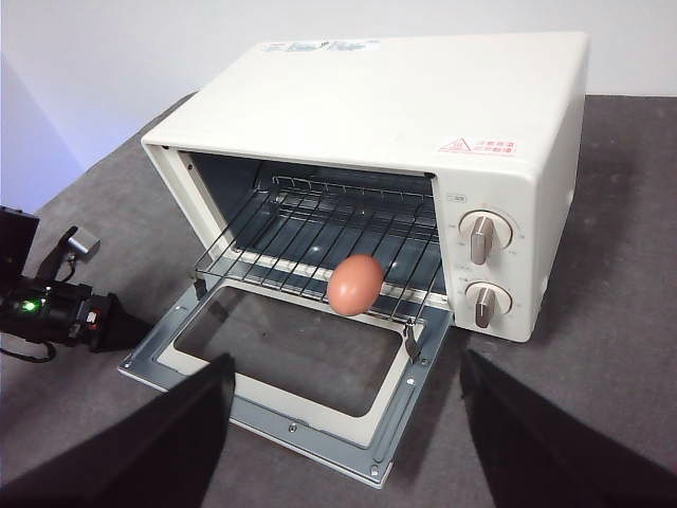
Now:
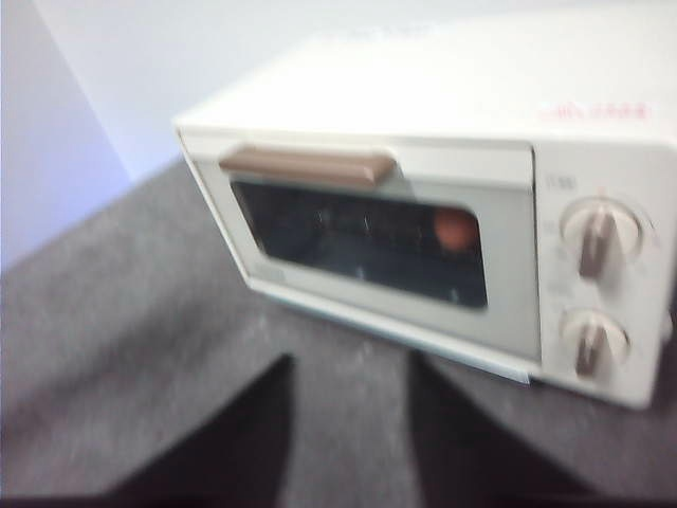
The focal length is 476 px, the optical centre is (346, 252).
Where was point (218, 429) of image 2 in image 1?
on the gripper
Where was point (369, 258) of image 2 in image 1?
[318, 231]
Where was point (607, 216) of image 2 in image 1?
[489, 222]
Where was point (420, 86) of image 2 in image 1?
[351, 104]
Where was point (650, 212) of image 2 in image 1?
[516, 219]
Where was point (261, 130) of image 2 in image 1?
[220, 146]
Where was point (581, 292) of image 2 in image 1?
[477, 268]
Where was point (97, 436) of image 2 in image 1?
[102, 404]
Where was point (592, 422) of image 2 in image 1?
[493, 354]
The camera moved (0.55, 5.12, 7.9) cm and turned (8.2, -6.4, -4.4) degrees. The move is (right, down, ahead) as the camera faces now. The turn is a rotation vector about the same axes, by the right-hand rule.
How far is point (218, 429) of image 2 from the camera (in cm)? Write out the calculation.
In image 1: it moves with the camera, so can't triangulate
Depth ≈ 8.4 cm
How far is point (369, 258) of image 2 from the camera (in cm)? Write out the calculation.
In image 1: (318, 231)
Lens distortion: small
With the camera's turn undone = (318, 231) rotated by (-8.2, 6.4, 4.4) degrees = (370, 299)
Shift in y = 299 − 258 = 41 px
Pixels from centre = 299 − 252 = 47 px
Depth = (focal length × move down − pixels from centre × move ahead) / shift = (476 × 5.12 − 47 × 7.9) / 41 = (2437.12 − 371.3) / 41 = 2065.82 / 41 = 50.4 cm
